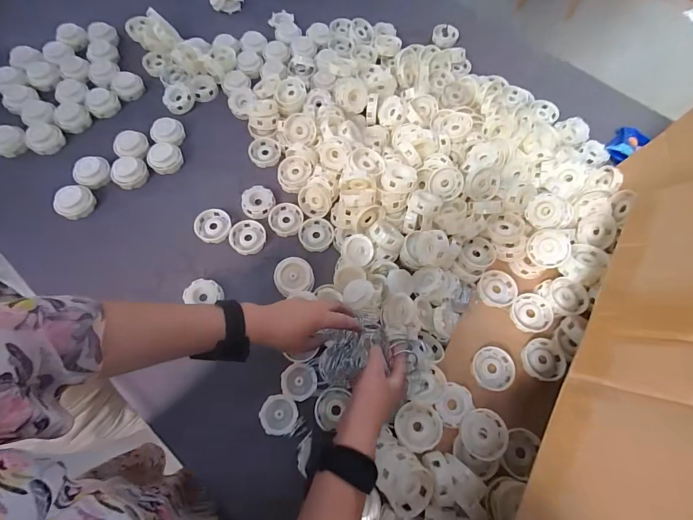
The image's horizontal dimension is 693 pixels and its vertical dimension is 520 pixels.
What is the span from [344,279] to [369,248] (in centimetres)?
6.4

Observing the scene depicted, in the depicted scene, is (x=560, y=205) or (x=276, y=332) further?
(x=560, y=205)

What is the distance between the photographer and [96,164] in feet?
2.053

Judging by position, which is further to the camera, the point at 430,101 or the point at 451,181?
the point at 430,101

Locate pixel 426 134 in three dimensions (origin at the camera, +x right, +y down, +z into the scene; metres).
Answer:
(0.139, -0.218, 0.608)

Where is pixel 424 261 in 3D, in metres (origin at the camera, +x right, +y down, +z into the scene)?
(0.125, 0.003, 0.557)

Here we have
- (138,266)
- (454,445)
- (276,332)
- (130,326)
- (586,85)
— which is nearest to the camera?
(130,326)

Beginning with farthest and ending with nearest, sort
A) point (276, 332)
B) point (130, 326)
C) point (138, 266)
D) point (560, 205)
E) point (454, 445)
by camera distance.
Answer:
1. point (138, 266)
2. point (560, 205)
3. point (454, 445)
4. point (276, 332)
5. point (130, 326)

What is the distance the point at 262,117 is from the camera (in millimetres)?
659

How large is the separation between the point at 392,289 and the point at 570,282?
11.07 inches

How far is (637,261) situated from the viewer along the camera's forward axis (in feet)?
1.265

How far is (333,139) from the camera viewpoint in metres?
0.605

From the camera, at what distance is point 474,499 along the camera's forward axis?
41.5cm

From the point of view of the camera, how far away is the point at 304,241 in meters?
0.611

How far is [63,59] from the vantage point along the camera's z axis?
0.711 metres

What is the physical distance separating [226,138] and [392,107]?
330mm

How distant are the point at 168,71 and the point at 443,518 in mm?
915

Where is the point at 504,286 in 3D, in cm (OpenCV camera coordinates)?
(26.1, 4.3, 57.5)

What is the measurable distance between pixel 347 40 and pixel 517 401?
789 mm

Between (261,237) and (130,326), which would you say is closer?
(130,326)

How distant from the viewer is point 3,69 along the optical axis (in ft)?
2.287

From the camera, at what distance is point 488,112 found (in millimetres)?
673

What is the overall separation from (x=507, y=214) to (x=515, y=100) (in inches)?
12.06
